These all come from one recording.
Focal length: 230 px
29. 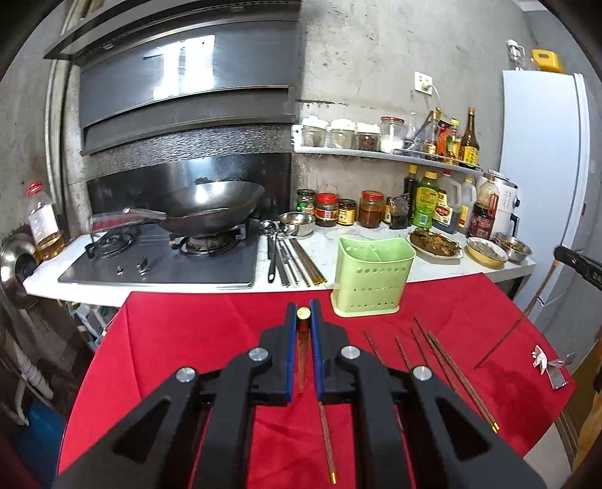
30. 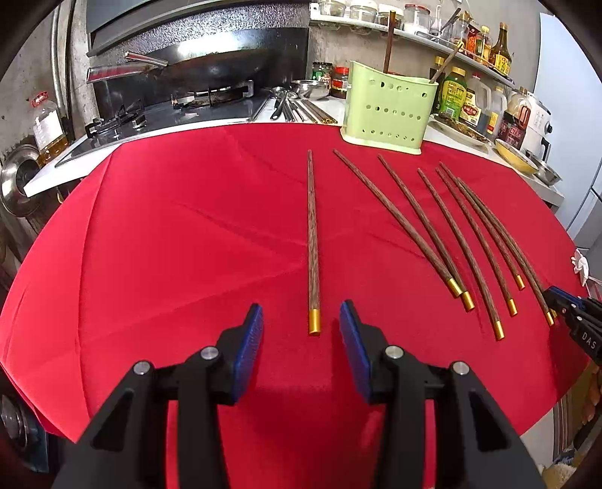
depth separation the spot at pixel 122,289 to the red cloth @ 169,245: 33 mm
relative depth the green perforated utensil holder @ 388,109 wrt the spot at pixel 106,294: 145 mm
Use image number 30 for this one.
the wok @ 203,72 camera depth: 367 mm
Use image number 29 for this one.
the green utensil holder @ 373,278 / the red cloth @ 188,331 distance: 353 mm
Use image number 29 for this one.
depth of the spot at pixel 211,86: 573 mm
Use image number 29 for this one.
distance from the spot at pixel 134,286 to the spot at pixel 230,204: 412 mm
